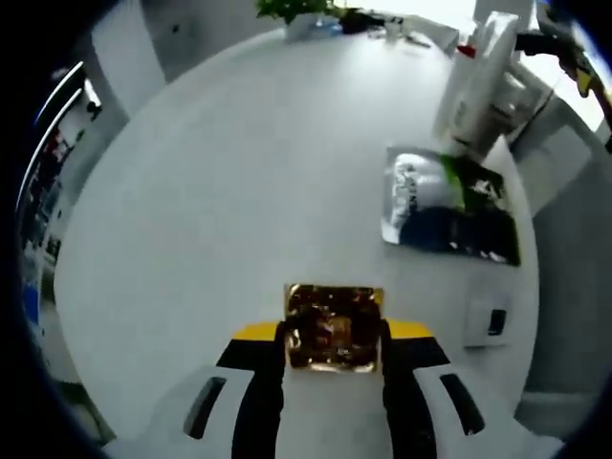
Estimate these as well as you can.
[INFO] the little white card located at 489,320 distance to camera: 11.8 cm.
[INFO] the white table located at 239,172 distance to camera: 19.4 cm.
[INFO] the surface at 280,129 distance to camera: 22.0 cm.
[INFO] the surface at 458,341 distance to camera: 11.6 cm.
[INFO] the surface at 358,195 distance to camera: 17.2 cm.
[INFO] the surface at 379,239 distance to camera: 15.4 cm.
